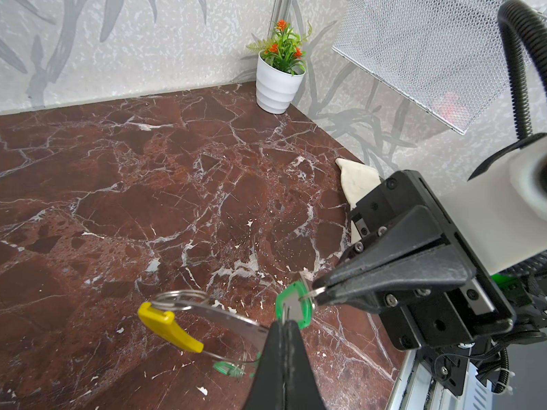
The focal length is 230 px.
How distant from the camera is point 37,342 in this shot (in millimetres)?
251

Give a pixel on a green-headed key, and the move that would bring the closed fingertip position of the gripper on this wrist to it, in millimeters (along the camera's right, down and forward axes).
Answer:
[293,306], offset (6, -3, 19)

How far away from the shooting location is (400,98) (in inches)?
23.01

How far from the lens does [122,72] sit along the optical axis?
53.0cm

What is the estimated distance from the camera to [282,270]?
374 millimetres

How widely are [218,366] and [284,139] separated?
1.574 ft

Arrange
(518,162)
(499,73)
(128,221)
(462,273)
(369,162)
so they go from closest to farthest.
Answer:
(518,162) → (462,273) → (128,221) → (499,73) → (369,162)

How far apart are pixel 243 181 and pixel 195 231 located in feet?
0.47

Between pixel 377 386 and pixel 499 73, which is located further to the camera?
pixel 499 73

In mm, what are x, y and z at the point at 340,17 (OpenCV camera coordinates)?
(180, -467, 602)

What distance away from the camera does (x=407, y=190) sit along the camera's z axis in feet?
0.48

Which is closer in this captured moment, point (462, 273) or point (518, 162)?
point (518, 162)

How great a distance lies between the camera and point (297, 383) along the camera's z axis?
0.208 ft

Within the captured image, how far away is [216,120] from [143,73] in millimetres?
197

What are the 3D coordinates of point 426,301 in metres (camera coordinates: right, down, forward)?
(0.098, 0.058, 0.143)

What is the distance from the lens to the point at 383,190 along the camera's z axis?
6.30 inches

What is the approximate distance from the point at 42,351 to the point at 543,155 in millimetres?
413

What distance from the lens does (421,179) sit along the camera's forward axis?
0.511ft

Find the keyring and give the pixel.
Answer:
(233, 319)
